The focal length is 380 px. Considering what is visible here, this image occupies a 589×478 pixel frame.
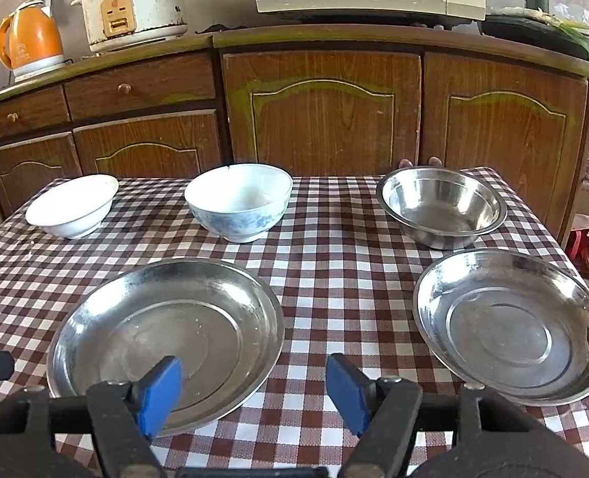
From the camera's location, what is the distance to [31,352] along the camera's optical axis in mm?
313

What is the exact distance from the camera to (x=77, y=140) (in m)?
0.783

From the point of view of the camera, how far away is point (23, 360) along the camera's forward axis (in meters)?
0.302

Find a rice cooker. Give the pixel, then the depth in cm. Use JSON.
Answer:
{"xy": [132, 5], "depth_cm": 71.4}

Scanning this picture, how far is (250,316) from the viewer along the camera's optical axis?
0.343 meters

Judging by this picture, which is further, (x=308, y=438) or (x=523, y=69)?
(x=523, y=69)

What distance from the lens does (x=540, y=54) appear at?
548 mm

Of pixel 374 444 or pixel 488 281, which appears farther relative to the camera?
pixel 488 281

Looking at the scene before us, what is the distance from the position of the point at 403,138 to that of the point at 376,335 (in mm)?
474

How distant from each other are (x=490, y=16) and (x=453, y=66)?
317mm

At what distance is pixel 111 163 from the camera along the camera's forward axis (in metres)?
0.809

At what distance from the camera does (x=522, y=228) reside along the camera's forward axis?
461 mm

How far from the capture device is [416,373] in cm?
29.1

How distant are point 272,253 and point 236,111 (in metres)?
0.388

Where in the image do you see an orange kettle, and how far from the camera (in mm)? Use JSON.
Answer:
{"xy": [29, 39], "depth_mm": 760}

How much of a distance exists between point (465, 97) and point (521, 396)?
1.857 ft

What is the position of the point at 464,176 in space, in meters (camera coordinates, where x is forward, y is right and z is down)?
(0.492, 0.237, -0.089)

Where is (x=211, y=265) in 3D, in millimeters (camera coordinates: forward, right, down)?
(383, -84, 26)

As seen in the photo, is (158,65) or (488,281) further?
(158,65)
